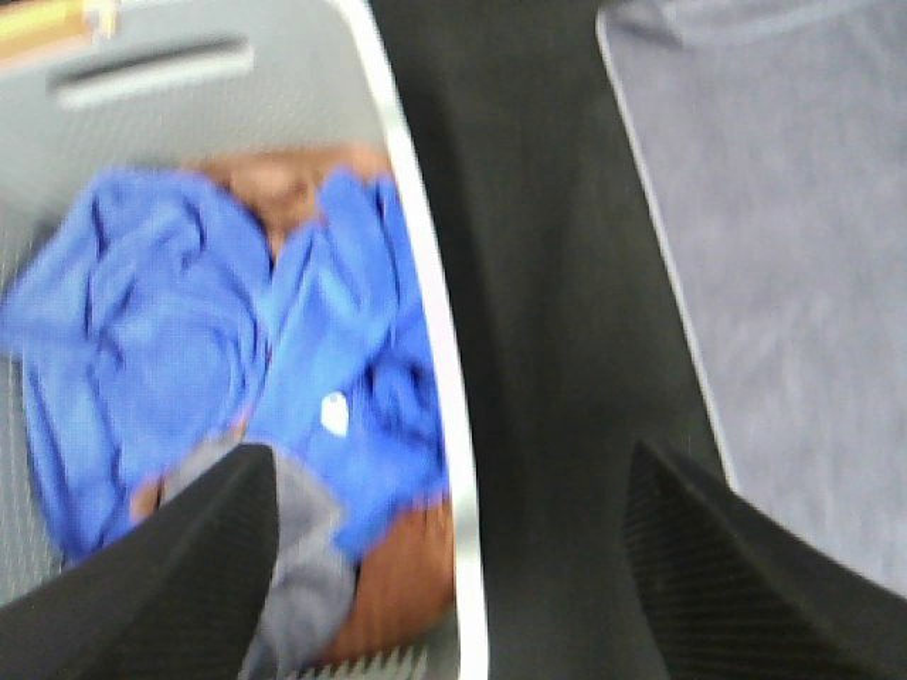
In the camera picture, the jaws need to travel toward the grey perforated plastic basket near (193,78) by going up.
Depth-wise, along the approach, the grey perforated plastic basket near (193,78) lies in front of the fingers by 12.5 in.
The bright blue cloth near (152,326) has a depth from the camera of 16.3 in.
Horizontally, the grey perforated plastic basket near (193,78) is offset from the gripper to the left.
